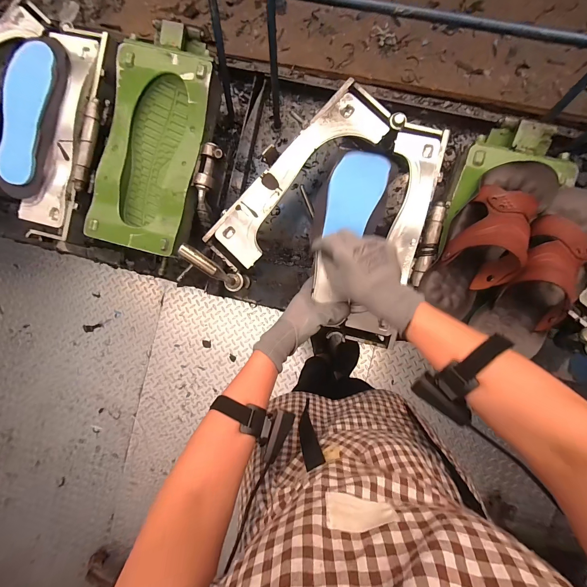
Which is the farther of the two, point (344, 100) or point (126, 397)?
point (126, 397)

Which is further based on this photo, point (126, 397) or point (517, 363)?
point (126, 397)

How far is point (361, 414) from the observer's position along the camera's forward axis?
0.519m

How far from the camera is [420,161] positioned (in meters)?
0.465

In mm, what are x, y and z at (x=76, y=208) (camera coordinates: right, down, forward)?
(-399, -157, 517)

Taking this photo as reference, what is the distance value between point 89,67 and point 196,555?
733mm

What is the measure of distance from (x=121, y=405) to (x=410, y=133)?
5.285ft

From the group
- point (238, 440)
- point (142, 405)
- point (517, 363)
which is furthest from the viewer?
point (142, 405)

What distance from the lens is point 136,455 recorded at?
1390 millimetres

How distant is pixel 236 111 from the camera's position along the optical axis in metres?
0.636

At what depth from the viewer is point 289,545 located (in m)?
0.207

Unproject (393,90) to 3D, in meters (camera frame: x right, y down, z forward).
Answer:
(0.222, -0.447, 0.619)

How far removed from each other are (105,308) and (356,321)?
1340mm

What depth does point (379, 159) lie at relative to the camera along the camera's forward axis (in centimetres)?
46.4

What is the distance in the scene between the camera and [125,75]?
0.485 meters

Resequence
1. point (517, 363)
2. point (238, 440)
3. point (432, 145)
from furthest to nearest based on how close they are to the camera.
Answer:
point (432, 145) → point (238, 440) → point (517, 363)

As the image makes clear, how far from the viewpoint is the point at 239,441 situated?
34.3cm

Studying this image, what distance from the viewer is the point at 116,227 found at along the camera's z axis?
0.495m

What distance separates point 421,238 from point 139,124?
0.549 metres

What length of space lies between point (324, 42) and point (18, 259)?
5.361ft

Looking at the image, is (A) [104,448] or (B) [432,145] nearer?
(B) [432,145]

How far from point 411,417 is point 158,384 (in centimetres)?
120.6

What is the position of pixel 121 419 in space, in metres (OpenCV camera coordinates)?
(-0.837, 0.614, 1.364)
